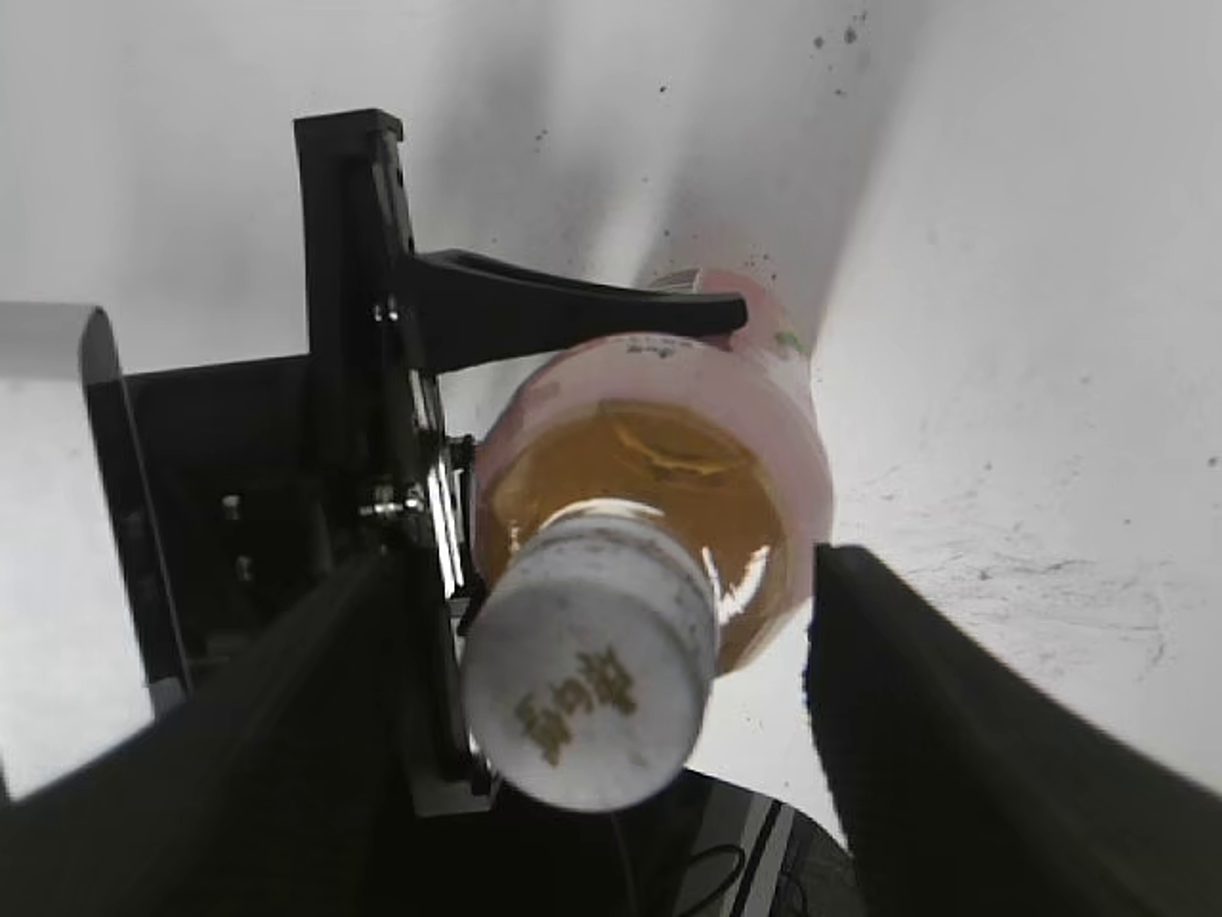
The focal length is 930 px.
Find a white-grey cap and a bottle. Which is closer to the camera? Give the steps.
White-grey cap: pixel (592, 644), depth: about 9.7 cm
Bottle: pixel (655, 478), depth: about 13.1 cm
Compare the depths: 9.7 < 13.1
Answer: white-grey cap
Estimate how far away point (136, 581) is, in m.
0.127
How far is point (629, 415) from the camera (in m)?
0.134
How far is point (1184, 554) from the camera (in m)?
0.302
